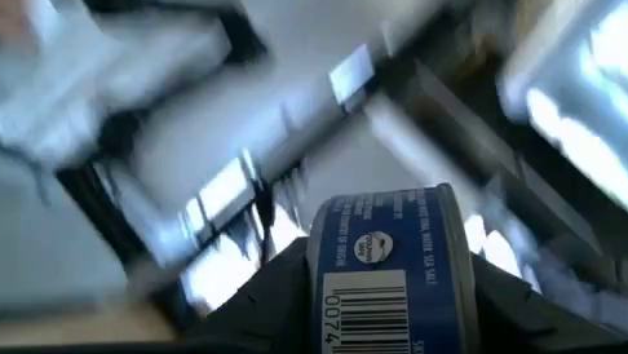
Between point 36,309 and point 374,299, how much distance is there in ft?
1.57

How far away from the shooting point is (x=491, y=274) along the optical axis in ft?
0.26

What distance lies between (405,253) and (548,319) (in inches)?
1.04

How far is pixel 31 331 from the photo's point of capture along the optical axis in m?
0.41

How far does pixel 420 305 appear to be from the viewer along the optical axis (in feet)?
0.24

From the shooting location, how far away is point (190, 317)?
64.8 cm

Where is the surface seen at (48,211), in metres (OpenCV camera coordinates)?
(-0.367, 0.048, 0.598)

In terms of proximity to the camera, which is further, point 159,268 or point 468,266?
point 159,268

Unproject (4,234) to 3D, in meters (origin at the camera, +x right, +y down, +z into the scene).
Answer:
(-0.348, 0.065, 0.488)

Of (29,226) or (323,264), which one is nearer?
(323,264)

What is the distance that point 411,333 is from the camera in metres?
0.07

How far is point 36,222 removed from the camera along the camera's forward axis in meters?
0.55

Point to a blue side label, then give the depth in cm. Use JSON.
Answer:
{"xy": [389, 290], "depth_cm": 7.5}

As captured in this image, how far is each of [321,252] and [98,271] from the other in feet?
1.93

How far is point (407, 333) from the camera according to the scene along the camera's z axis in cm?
7.1

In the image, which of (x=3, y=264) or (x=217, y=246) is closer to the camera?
(x=3, y=264)

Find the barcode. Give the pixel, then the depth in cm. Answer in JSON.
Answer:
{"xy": [363, 340], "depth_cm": 7.3}

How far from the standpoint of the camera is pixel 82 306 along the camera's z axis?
1.630 feet

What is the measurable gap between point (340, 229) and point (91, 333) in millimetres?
491
